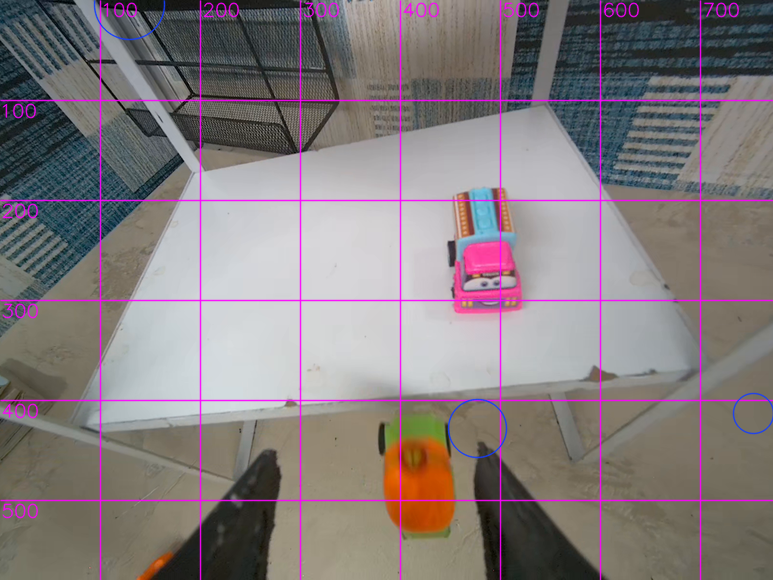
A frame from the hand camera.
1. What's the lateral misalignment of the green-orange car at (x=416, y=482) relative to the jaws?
right 1.7 cm
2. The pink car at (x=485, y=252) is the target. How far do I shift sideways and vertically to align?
right 4.8 cm; up 3.7 cm
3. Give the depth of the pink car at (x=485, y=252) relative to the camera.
13.9 cm
